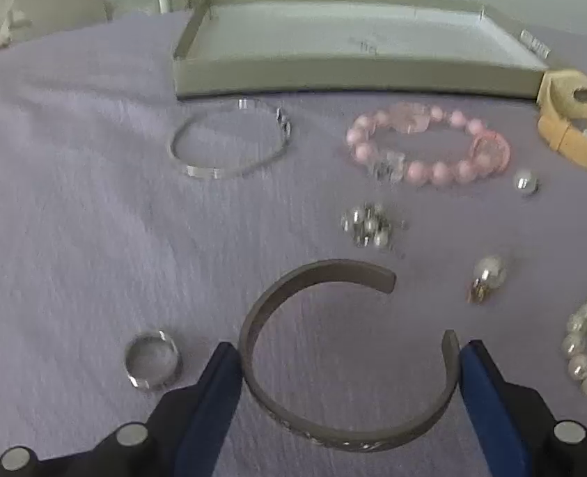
<question>I need to know: is the cloth at (5, 222) over 0.4 m from the camera? Write 1 for yes and 0 for no.</question>
<answer>0</answer>
<question>Which is closest to the camera between the gold fitting at (479, 293) and the point at (570, 103)?</question>
<answer>The nearer one is the gold fitting at (479, 293).</answer>
<question>In this image, which is closer: the point at (337, 182) or the point at (264, 90)?</question>
<answer>That's the point at (337, 182).</answer>
